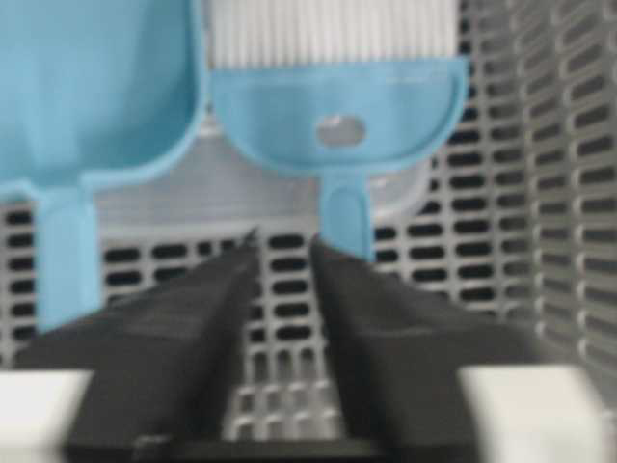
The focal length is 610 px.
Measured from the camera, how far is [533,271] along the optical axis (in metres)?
0.370

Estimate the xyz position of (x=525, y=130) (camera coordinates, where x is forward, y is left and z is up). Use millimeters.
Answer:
(367, -137, 58)

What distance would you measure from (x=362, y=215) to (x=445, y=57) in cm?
9.7

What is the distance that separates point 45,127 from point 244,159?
0.335ft

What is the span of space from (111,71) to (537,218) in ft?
0.835

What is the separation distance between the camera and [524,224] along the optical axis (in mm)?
378

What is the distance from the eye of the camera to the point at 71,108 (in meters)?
0.315

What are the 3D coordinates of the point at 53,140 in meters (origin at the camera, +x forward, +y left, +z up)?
(0.310, 0.124, 0.044)

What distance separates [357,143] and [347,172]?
21 millimetres

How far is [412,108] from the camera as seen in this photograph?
0.318 meters

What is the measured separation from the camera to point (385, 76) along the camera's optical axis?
0.320 meters

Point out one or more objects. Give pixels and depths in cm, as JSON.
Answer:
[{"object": "dustpan", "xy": [86, 86], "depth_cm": 31.8}, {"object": "hand brush", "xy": [336, 107], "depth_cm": 31.8}]

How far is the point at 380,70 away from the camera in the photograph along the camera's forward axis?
0.321 m

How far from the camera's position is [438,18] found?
1.089 ft

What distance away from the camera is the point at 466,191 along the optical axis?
1.261ft
